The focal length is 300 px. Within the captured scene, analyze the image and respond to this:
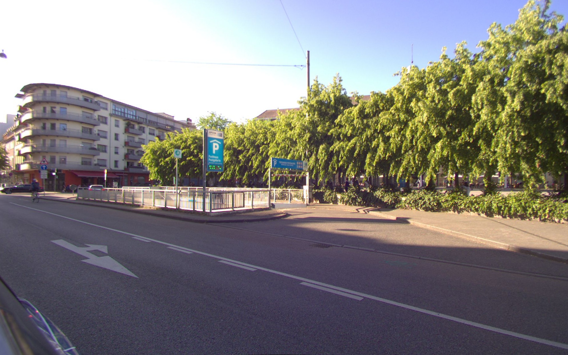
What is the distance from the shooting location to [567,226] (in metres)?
9.69

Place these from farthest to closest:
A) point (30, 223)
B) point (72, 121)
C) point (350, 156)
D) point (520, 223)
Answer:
point (72, 121), point (350, 156), point (30, 223), point (520, 223)

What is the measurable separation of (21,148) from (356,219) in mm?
75467

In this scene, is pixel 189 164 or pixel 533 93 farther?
pixel 189 164

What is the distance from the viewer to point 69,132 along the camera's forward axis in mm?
52811

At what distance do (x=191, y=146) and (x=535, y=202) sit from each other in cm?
3007

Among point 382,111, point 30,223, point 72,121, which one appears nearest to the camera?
point 30,223

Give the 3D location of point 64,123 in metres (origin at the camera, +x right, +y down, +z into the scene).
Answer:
(-38.16, -9.05, 52.30)

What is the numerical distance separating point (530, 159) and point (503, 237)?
4573 millimetres

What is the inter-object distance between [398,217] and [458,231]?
3384 mm

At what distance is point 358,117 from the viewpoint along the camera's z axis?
17923 millimetres

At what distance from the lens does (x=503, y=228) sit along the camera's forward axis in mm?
9417

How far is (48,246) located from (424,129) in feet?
47.8

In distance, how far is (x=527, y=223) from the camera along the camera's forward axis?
10423mm

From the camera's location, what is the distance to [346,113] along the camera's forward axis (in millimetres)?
17820

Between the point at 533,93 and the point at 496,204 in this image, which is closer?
the point at 533,93

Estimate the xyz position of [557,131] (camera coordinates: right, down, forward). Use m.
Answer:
(9.49, -1.48, 10.08)

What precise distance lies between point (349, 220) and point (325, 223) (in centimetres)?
127

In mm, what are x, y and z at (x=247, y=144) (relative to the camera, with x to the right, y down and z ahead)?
(-2922, -2837, 27043)

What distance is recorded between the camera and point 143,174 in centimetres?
6920

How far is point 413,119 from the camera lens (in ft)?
47.6

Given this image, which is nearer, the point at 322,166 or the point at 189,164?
the point at 322,166

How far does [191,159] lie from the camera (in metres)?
32.7
